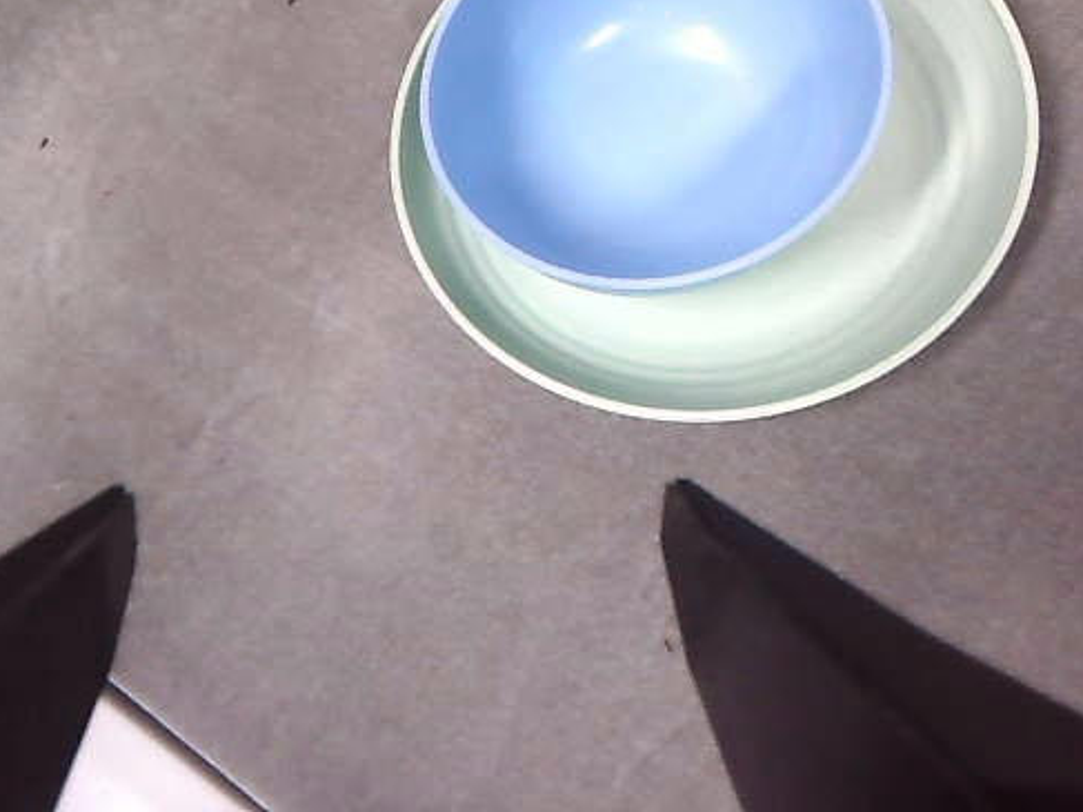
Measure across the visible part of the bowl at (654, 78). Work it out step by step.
True size ≈ 13.9 cm
Edge pixels: (421, 86), (888, 86)
Size in the image = 888 - 421 = 467 px
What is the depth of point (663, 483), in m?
0.32
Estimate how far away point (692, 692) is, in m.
0.29
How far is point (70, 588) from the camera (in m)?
0.10
